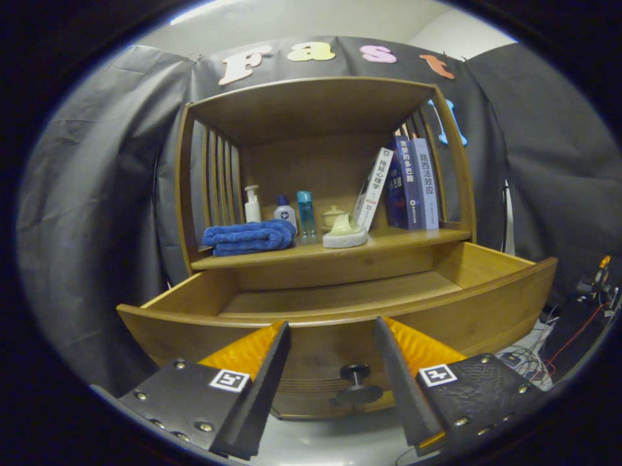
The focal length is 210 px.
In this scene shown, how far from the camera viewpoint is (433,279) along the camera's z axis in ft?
1.287

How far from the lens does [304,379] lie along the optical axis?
0.150 metres

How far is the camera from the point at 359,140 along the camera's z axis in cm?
65.2

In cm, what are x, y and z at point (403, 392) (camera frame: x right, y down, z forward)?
(3.7, 7.7, 5.7)

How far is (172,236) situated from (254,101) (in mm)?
624

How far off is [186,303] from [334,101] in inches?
22.40

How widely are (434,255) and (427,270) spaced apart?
1.78 inches

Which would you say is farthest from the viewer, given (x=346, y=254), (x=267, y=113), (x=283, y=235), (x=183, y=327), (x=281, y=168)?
(x=281, y=168)

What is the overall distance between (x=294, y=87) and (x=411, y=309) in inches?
18.99

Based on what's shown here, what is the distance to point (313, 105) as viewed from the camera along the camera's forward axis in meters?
0.432

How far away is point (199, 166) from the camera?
71.6 cm

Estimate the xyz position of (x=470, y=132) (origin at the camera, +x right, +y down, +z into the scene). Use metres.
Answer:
(0.723, -0.561, 0.667)

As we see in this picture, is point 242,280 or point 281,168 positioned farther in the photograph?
point 281,168

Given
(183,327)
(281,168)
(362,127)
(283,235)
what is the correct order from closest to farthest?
(183,327) < (283,235) < (362,127) < (281,168)

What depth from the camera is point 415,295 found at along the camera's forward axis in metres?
0.347

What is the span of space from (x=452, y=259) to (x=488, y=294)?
0.256 metres

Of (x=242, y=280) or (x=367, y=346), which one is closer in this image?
(x=367, y=346)

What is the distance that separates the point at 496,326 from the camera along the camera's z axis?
0.136 m

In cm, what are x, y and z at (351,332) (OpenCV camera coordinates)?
(2.9, 8.7, 14.4)

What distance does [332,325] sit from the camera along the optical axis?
0.473 ft

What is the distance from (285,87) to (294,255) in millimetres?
393

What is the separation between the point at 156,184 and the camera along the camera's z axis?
0.678 m

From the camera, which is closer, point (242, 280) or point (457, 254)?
point (457, 254)
